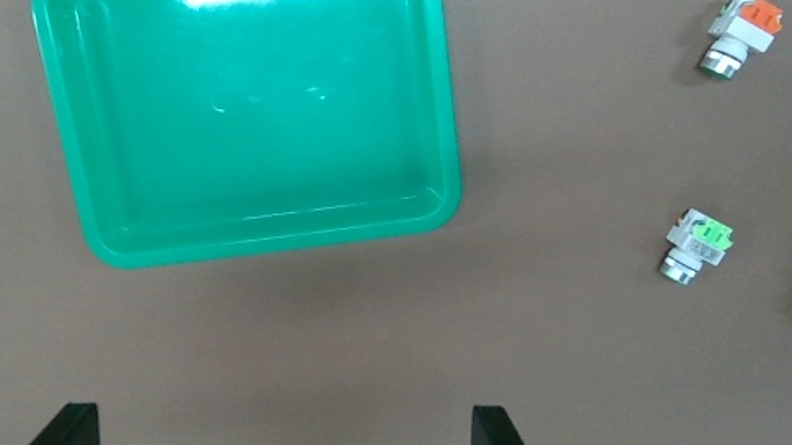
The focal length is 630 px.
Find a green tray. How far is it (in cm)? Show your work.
Position in the image: (250, 93)
Endpoints: (56, 115), (449, 65)
Size in pixels = √((449 − 56)² + (115 − 65)²) = 396 px
Actual size ≈ 33.1 cm
Distance = focal length × actual size / size in pixels = 630 × 33.1 / 396 = 52.7 cm
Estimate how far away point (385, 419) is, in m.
0.612
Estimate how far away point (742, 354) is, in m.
0.583
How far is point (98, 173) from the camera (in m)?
0.555
